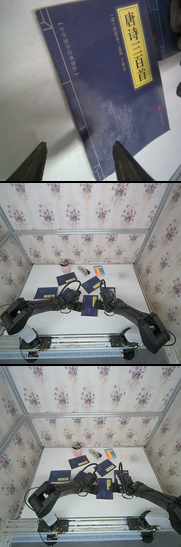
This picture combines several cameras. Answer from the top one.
Lateral shift needed to align the end effector with the book near [106, 87] (centimeters)?
Right: 3.2 centimeters
I'd like the distance from the camera to the book near [106, 87]. In centimeters, please.
12.7 centimeters
Please tell me how far I should go up or down in the end effector's frame to center on the book near [106, 87]. In centimeters, please.
Up: 3.3 centimeters
